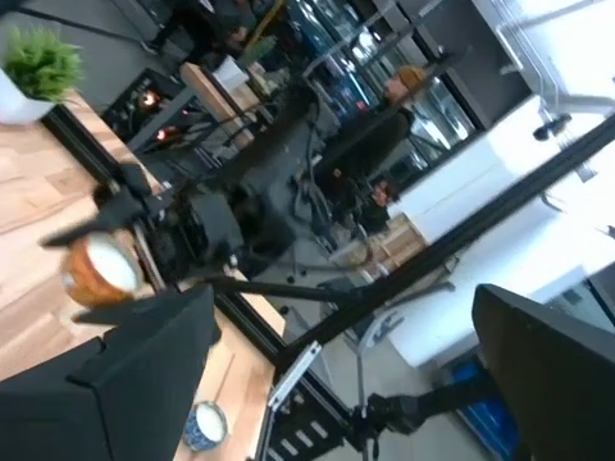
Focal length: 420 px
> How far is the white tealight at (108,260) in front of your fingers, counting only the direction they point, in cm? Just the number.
21.8
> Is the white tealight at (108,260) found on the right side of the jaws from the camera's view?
Nope.
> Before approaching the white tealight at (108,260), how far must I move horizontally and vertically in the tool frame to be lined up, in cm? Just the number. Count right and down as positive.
-17.7, 8.2
